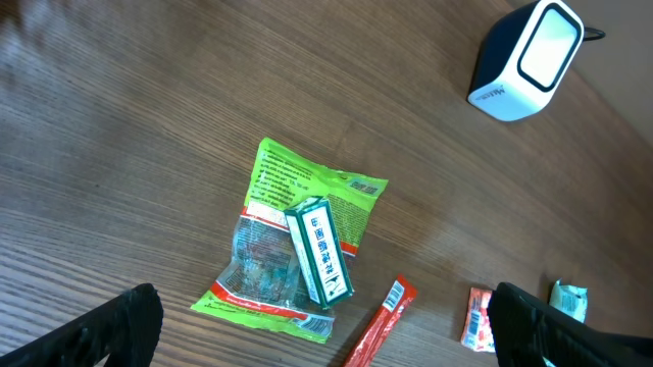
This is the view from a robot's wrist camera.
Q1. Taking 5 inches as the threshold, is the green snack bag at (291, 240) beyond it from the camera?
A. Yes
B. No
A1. A. Yes

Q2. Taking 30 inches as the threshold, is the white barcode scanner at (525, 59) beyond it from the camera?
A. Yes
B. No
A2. B. No

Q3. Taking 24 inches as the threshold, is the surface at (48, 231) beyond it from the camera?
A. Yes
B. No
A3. B. No

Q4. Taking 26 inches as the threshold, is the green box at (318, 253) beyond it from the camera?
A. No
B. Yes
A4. A. No

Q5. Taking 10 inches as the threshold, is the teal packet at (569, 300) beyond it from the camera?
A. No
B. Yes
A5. B. Yes

